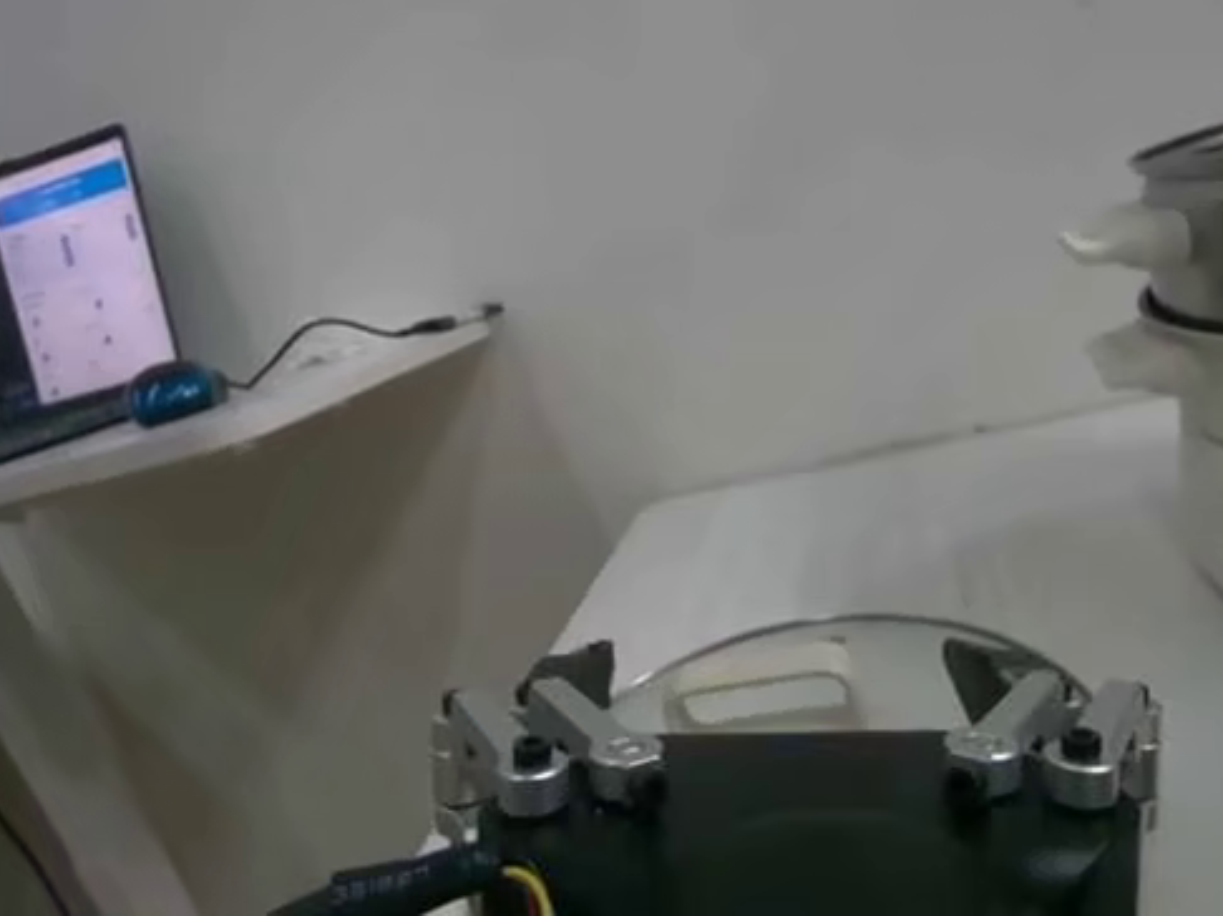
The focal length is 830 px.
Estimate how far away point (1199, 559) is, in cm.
42.0
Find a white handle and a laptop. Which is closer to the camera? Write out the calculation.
White handle: at (1136, 235), depth ≈ 36.0 cm
Laptop: at (44, 293), depth ≈ 73.4 cm
Depths: 36.0 < 73.4
Answer: white handle
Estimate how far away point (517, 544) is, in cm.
84.5
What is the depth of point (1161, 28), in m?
0.633
